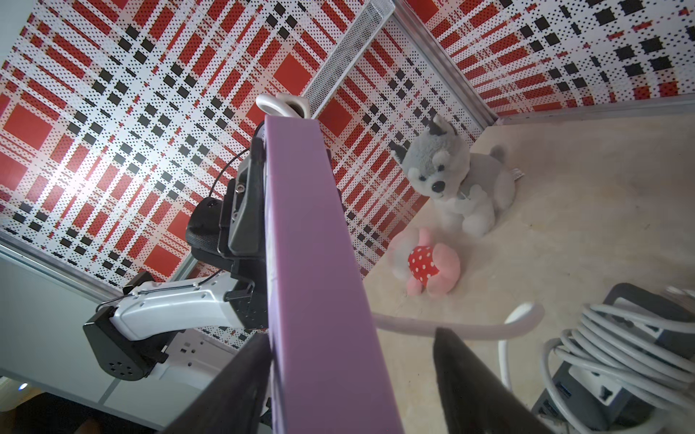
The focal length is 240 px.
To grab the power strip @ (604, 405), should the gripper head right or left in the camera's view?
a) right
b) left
a)
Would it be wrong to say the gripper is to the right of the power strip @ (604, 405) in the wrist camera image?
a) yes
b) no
a)
